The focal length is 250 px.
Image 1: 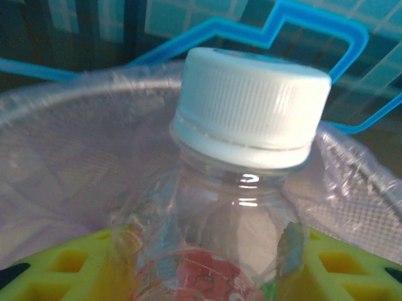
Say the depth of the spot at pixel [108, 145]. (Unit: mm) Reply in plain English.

Close to 156 mm.

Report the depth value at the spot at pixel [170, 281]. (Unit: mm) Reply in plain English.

Depth: 65 mm.

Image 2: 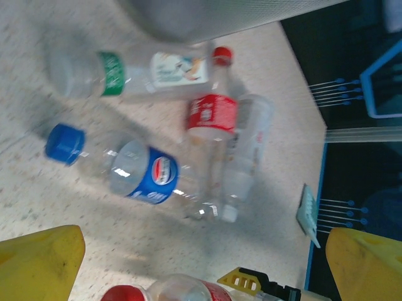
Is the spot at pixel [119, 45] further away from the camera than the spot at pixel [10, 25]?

yes

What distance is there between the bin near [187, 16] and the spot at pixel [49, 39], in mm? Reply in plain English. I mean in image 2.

130 mm or so.

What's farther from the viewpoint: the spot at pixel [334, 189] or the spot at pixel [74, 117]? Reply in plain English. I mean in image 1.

I'd go with the spot at pixel [334, 189].

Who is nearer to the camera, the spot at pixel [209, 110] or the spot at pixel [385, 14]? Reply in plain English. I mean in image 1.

the spot at pixel [209, 110]

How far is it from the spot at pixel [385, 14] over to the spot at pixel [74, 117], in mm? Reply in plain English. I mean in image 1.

Roughly 290 mm.

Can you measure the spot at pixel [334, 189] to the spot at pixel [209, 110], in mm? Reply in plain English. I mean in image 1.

It's about 130 mm.

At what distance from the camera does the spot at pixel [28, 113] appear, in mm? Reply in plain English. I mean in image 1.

Looks like 110 mm.

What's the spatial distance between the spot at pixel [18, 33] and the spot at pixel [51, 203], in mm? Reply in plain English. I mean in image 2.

Estimated: 144 mm.

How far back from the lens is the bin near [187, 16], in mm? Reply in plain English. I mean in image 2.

I'd say 244 mm.

